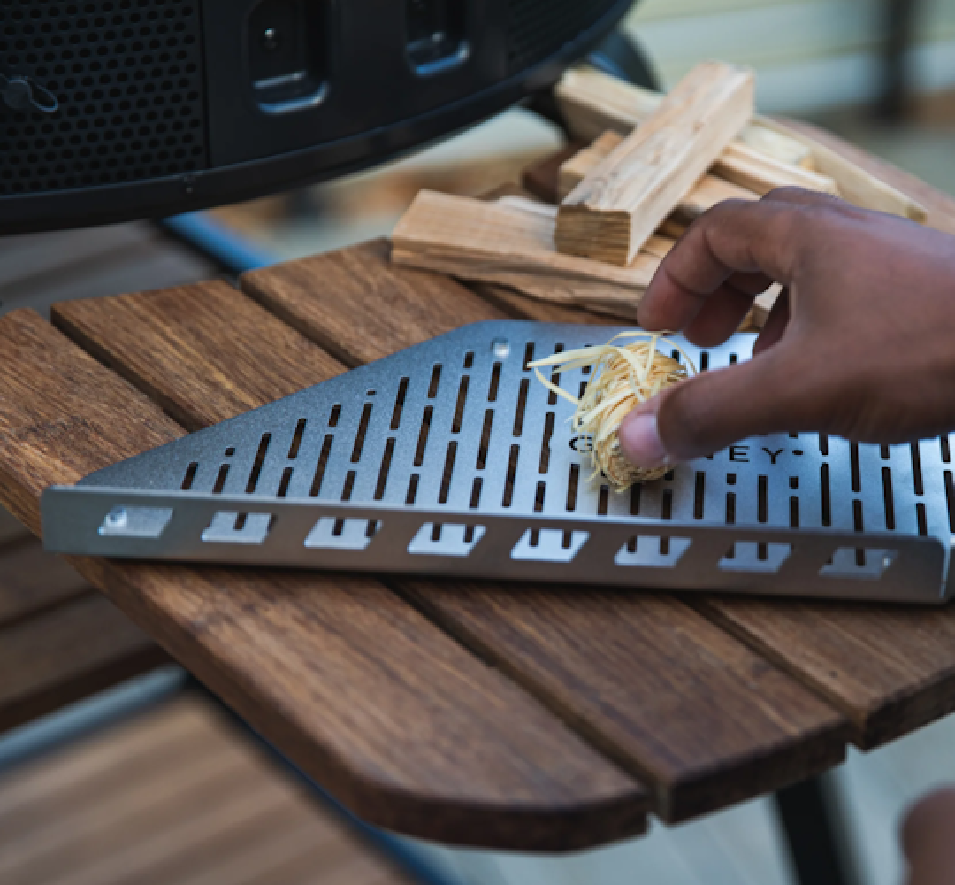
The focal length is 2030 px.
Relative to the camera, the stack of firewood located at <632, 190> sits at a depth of 30.9 inches.
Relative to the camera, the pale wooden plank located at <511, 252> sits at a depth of 31.1 inches.
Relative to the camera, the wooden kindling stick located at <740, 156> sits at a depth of 33.3 inches.
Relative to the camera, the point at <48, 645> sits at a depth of 37.4 inches.
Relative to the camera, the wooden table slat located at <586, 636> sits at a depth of 24.4 inches.
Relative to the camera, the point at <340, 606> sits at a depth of 24.7 inches.
